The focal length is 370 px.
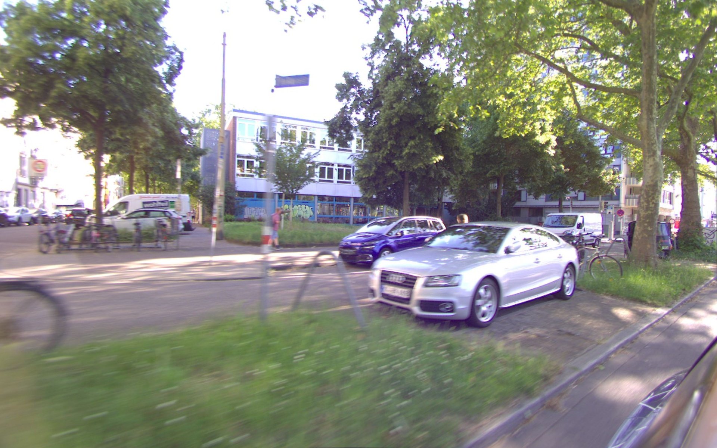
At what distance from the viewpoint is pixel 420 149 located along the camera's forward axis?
66.3 ft

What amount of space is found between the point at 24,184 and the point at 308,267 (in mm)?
47480

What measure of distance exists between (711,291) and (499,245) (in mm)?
6693

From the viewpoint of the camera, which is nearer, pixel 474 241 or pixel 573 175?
pixel 474 241

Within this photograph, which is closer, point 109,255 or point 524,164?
point 109,255

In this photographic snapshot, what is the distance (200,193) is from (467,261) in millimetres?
35266

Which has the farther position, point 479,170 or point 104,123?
point 479,170

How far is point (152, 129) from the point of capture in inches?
629

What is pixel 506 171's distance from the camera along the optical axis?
28.2 meters

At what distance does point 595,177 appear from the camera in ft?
115

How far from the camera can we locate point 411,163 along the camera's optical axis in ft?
66.3

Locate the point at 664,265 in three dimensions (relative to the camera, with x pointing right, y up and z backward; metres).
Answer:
(8.49, -1.20, -10.14)

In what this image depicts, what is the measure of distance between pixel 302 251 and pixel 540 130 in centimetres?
2587

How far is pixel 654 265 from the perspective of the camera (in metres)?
10.2

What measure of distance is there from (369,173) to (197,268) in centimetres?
1262

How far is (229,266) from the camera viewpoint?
1035 cm

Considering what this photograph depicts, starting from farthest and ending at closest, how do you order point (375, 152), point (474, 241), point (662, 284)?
point (375, 152) → point (662, 284) → point (474, 241)

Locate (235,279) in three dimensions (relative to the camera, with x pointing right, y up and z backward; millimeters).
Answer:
(-2712, -1323, -8532)

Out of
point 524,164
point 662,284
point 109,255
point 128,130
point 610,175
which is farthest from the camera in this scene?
point 610,175

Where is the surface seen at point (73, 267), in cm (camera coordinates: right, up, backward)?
(-709, -117, -938)

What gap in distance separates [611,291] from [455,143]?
53.0 feet

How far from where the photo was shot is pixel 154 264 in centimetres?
1024

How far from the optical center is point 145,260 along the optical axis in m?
11.0
